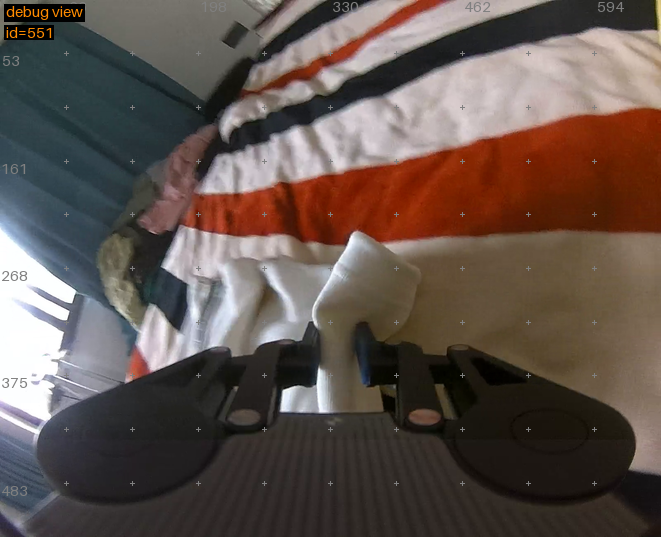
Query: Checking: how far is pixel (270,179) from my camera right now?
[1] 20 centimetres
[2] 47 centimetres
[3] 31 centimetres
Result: 2
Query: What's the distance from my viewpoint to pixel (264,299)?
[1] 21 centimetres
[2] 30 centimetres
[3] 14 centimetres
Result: 2
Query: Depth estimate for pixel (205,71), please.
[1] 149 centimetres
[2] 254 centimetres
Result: 1
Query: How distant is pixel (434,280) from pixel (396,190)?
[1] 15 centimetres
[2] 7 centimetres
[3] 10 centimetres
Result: 3
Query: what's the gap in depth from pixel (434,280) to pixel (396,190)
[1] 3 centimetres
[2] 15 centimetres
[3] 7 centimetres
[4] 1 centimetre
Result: 3
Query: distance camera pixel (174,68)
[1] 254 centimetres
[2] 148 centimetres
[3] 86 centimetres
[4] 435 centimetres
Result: 2
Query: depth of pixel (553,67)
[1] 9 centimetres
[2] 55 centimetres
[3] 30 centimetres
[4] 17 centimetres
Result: 4
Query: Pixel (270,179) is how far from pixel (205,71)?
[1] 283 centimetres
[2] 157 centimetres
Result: 2
